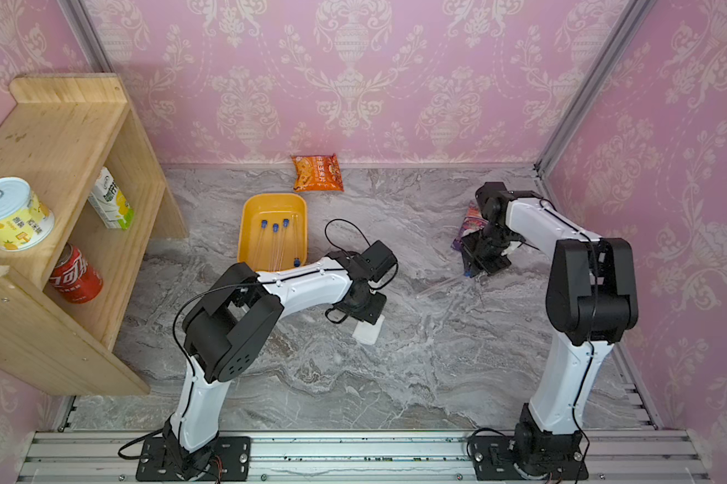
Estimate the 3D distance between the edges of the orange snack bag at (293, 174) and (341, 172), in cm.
13.9
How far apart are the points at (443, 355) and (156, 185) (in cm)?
72.5
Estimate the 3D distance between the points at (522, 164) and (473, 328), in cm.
60.7
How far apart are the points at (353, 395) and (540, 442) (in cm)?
33.3
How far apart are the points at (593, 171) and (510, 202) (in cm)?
49.0
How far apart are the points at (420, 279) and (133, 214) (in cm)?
66.4
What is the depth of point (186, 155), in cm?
124.8
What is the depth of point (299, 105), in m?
1.095
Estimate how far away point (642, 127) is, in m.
0.894
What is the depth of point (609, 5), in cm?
89.2
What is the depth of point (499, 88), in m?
1.055
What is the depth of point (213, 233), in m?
1.082
